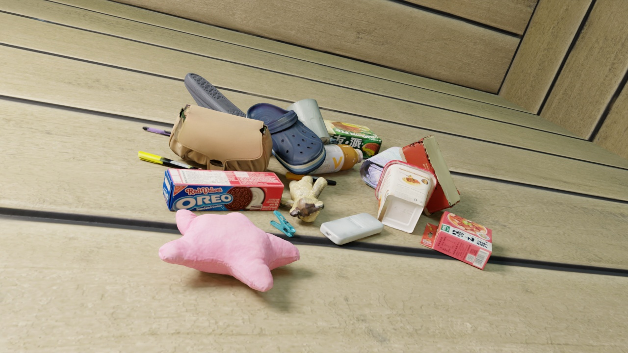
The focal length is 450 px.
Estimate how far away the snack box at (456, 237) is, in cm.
90.8
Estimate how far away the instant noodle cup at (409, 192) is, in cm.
94.3
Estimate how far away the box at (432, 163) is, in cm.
102.5
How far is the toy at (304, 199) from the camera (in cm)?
88.0
